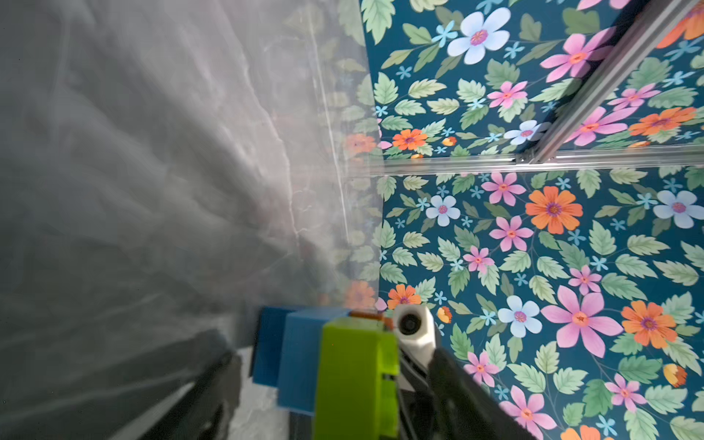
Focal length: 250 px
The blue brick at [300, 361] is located 1.5 centimeters from the end effector's fingertips.
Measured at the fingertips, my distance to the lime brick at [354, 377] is 2.8 centimeters.
